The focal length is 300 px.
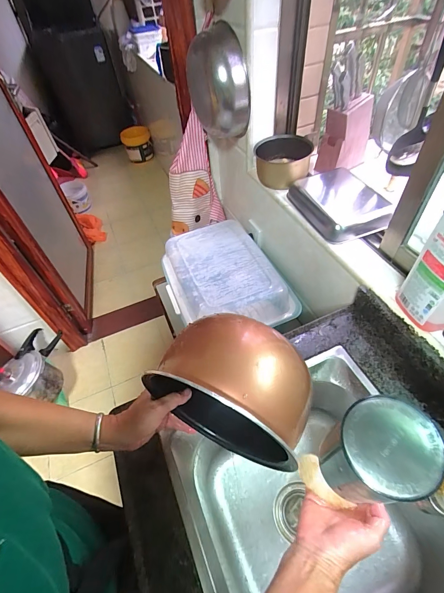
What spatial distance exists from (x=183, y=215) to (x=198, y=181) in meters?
0.154

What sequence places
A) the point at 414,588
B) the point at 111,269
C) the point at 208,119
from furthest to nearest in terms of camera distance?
the point at 111,269 > the point at 208,119 > the point at 414,588

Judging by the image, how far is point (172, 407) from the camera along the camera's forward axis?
0.457 metres

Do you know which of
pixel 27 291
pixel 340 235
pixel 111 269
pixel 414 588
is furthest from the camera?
pixel 111 269

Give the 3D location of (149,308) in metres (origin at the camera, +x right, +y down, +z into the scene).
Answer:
(-0.428, 0.068, 1.786)

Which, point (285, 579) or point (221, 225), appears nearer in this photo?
point (285, 579)

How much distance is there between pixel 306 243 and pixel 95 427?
726 millimetres

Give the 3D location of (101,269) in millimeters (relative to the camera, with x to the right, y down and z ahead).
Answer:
(-853, -190, 2147)

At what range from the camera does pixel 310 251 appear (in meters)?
0.895

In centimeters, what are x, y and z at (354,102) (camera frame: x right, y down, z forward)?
(37.0, -54.2, 84.4)

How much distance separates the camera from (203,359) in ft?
1.326

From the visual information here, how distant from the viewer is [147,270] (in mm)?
2106

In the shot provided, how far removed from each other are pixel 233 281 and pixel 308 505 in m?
0.545

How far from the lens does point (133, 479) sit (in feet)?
1.631

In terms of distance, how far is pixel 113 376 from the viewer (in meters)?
1.531

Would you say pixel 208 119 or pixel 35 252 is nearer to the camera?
pixel 208 119

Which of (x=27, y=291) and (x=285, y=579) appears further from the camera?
(x=27, y=291)

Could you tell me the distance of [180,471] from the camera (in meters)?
0.509

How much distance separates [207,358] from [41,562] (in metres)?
0.245

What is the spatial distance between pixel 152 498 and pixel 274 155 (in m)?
0.947

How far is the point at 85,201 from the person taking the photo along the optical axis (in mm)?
2515

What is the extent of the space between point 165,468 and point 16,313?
119.0 cm

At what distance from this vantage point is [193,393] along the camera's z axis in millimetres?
491
